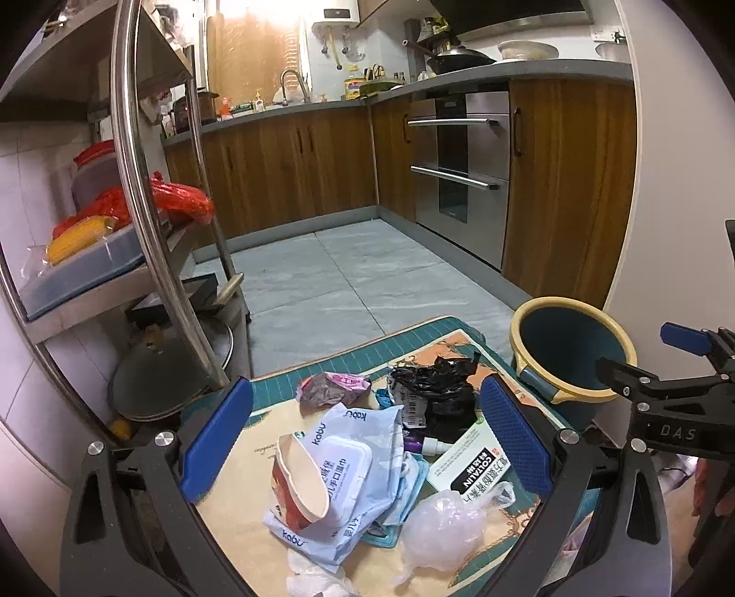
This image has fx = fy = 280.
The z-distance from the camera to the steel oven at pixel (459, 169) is 91.4 cm.
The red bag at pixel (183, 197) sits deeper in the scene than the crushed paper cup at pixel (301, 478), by 20.6 cm.
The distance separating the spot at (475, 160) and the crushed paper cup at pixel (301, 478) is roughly 97.6 cm.
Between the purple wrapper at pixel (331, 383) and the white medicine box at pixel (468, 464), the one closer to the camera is the white medicine box.
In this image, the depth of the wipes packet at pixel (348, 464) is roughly 25.5 cm.
